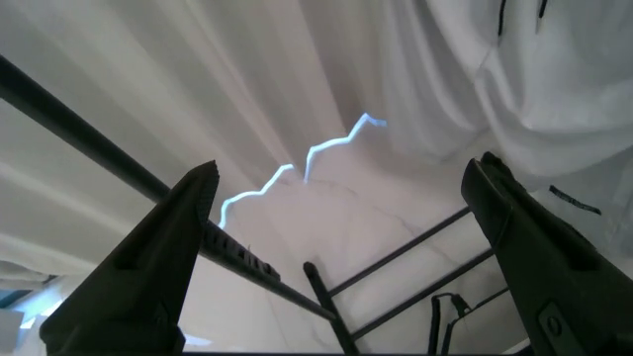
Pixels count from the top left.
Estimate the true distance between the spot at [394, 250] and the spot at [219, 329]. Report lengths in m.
0.635 m
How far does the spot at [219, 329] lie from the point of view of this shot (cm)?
106.5 cm
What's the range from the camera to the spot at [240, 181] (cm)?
123.7 cm
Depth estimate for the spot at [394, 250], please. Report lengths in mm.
1034 mm
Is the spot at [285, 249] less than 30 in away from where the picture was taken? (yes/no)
No
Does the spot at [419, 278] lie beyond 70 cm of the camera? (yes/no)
Yes
